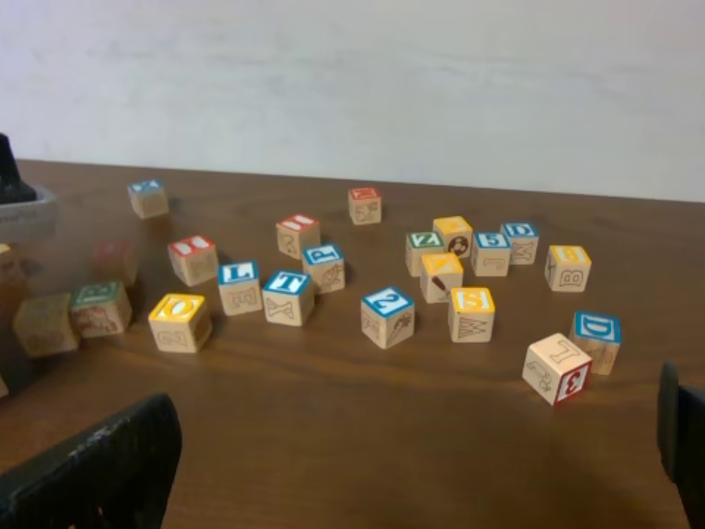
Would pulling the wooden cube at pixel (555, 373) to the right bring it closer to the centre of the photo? no
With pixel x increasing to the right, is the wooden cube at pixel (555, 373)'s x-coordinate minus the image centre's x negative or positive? positive
